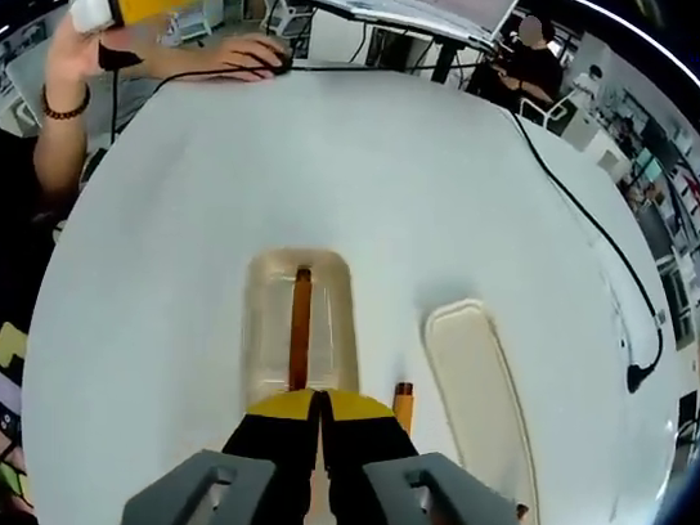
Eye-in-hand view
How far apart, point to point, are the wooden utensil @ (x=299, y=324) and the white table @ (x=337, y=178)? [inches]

around 4.8 in

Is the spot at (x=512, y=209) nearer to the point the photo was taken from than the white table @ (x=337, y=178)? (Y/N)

N

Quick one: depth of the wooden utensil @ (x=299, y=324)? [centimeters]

around 13.2 cm

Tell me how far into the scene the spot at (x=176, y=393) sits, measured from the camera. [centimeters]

around 10.6 cm

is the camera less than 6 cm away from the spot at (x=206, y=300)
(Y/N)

N

